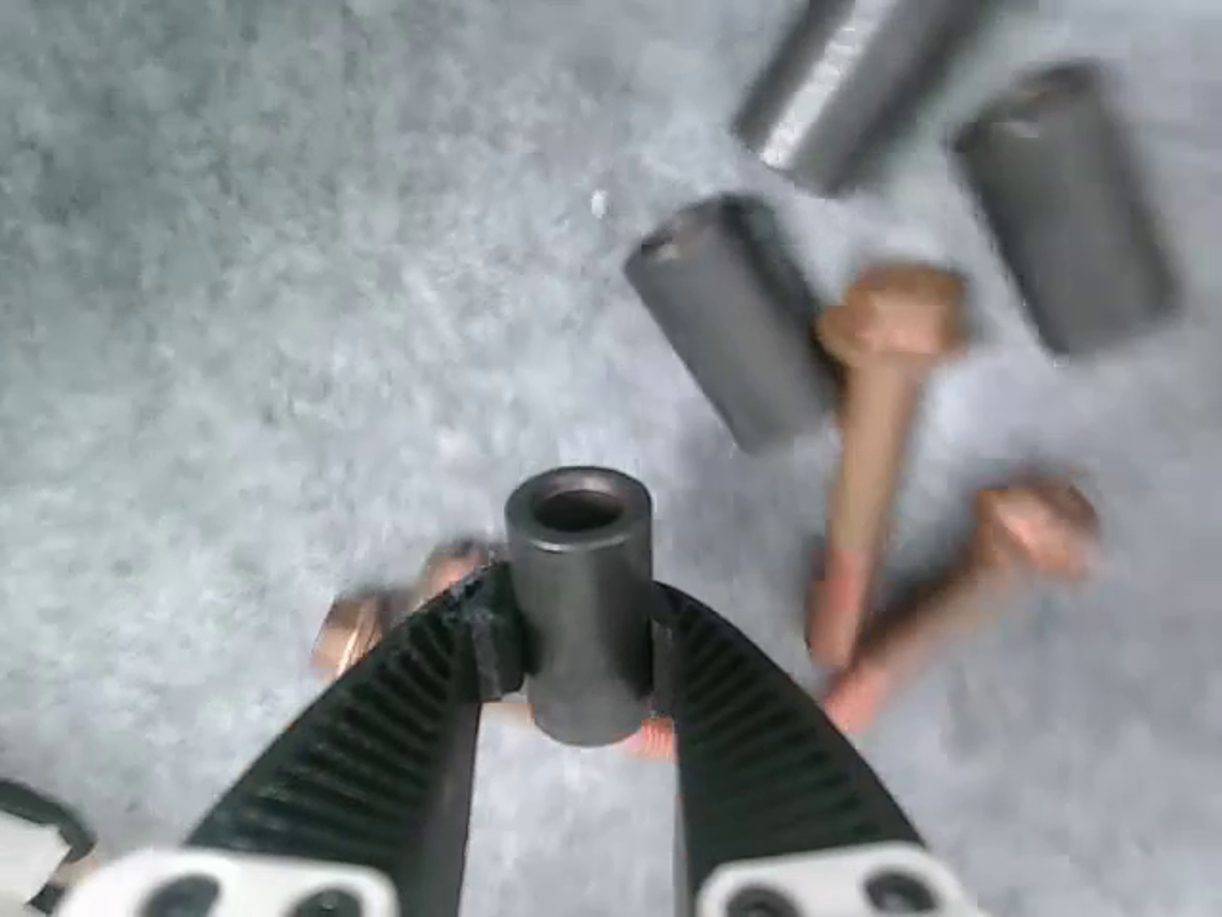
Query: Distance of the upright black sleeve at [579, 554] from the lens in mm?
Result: Around 109 mm.
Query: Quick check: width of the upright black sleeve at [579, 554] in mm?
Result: The upright black sleeve at [579, 554]: about 18 mm.
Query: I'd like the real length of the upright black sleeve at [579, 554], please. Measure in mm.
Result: Probably 43 mm.
